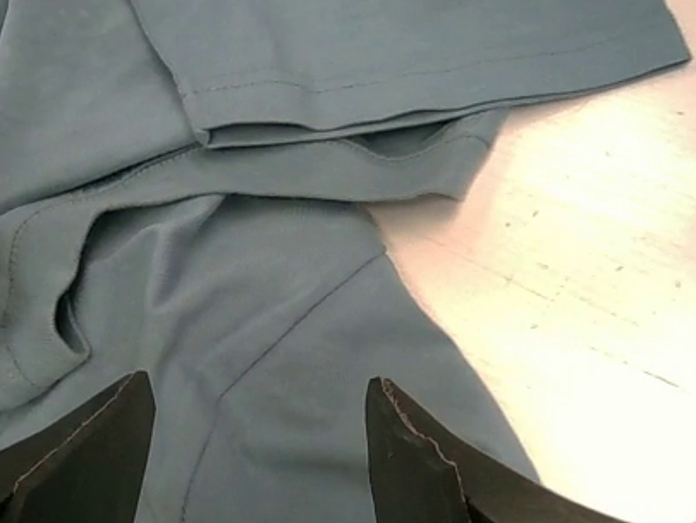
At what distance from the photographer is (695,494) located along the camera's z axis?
0.219m

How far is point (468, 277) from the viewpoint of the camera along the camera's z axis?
0.253 meters

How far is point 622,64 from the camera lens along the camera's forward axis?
10.46 inches

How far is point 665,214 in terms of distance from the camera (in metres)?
0.247

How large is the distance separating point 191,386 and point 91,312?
1.52 inches

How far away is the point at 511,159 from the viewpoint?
26.3 centimetres

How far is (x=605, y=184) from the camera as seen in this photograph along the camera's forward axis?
0.254 meters

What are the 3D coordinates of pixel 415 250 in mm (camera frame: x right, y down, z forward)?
(25, -4, 260)

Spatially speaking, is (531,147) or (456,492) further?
(531,147)

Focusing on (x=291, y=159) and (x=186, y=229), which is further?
(x=291, y=159)

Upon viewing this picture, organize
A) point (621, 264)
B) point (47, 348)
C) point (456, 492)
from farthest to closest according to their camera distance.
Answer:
point (621, 264), point (47, 348), point (456, 492)

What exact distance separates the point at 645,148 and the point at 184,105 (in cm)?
16.4

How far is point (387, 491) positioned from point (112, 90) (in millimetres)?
172

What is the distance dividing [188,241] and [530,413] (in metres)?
0.130

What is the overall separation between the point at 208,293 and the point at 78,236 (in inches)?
1.72

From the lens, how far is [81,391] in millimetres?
201

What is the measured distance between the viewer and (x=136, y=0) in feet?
0.766

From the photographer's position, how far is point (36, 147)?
0.218 metres

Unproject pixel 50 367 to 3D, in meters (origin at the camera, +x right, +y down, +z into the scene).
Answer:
(-0.091, 0.032, 0.196)

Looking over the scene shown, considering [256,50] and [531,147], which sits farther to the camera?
[531,147]

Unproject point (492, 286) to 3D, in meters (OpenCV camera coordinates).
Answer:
(0.052, 0.009, 0.250)

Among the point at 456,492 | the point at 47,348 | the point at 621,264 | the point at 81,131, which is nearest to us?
the point at 456,492

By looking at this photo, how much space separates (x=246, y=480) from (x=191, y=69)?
0.138 metres
